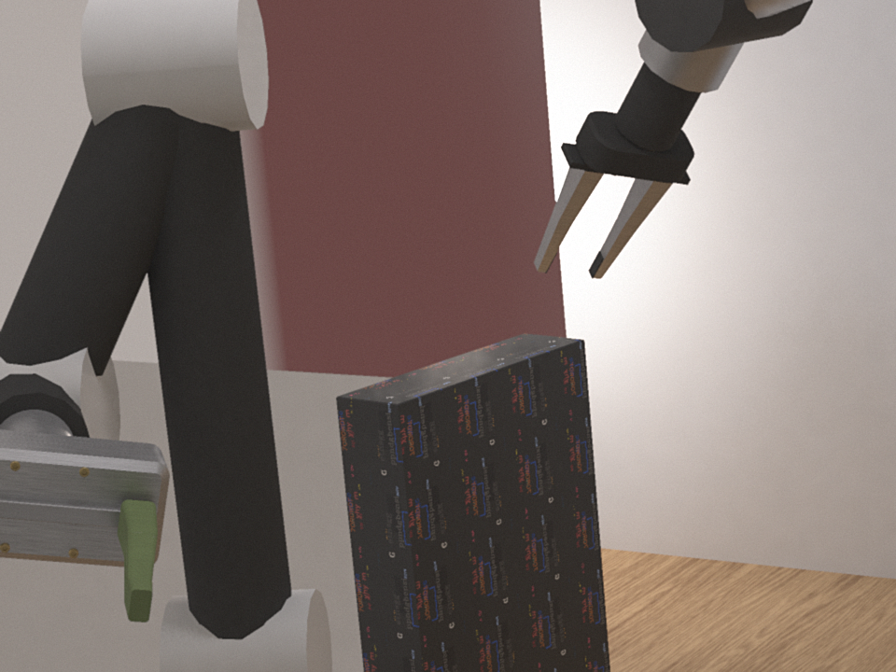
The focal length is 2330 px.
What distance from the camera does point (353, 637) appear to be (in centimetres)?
471.6

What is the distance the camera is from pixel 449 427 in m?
1.525

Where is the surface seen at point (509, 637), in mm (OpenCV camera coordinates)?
(42, 205, 1588)

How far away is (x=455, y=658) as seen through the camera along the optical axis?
5.075 feet

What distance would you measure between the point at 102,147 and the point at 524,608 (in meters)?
0.490

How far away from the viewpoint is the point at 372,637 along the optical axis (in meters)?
1.549

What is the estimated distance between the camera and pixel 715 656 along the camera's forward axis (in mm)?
1832

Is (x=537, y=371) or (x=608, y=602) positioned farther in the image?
(x=608, y=602)

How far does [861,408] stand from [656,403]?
195 millimetres

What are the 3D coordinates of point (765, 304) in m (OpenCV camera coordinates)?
(0.271, -0.027, 1.984)

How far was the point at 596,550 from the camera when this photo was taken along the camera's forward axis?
165.4cm

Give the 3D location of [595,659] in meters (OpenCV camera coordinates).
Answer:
(0.106, 0.231, 1.663)

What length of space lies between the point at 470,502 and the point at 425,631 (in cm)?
9.1

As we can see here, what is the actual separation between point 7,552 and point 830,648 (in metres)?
0.860

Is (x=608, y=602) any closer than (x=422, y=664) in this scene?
No

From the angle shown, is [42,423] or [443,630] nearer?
[42,423]

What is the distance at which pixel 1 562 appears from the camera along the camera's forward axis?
5.454m

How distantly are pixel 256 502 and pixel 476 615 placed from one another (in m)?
0.265

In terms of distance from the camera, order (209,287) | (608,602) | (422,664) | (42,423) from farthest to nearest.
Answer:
(608,602)
(422,664)
(209,287)
(42,423)

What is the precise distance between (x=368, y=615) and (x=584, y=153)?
0.365 metres

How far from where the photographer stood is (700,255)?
2.008 metres

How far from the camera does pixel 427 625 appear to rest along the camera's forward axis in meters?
1.523

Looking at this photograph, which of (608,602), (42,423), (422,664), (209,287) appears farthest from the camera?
(608,602)
